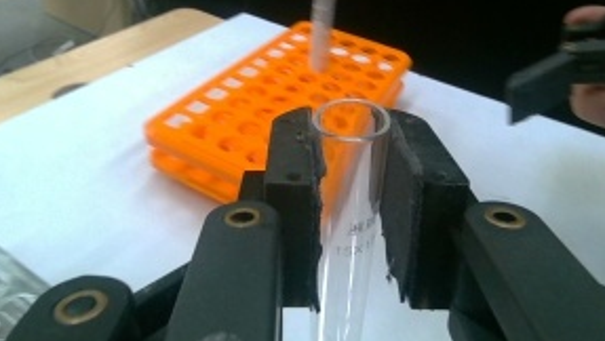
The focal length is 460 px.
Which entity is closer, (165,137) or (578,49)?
(578,49)

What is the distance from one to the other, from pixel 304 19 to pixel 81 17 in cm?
113.2

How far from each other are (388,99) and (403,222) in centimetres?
33.8

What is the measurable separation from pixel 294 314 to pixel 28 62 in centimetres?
182.5

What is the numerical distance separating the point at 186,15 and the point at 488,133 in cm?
42.1

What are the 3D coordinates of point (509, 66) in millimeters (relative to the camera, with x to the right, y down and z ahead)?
(458, -232, 1003)

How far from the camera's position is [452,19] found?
40.49 inches

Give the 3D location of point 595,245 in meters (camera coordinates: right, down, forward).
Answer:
(0.213, 0.054, 0.337)

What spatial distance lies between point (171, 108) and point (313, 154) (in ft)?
0.840

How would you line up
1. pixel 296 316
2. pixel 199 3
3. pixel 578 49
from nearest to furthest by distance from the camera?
pixel 578 49 < pixel 296 316 < pixel 199 3

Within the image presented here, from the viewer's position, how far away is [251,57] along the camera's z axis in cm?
39.7

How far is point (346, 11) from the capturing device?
1.189m

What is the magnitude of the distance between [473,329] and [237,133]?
0.252 metres

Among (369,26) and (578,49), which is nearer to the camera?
(578,49)

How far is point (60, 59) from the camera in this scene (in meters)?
0.487

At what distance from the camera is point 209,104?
33.5 cm

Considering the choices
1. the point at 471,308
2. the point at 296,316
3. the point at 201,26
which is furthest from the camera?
the point at 201,26

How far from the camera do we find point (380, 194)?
3.90 inches

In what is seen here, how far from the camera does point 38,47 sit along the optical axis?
5.877 feet

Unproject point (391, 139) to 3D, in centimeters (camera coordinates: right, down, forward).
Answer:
(1.8, -0.6, 9.4)

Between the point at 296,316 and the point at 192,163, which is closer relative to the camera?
the point at 296,316

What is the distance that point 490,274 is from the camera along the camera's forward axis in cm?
6.4

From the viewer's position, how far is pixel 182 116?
327 mm
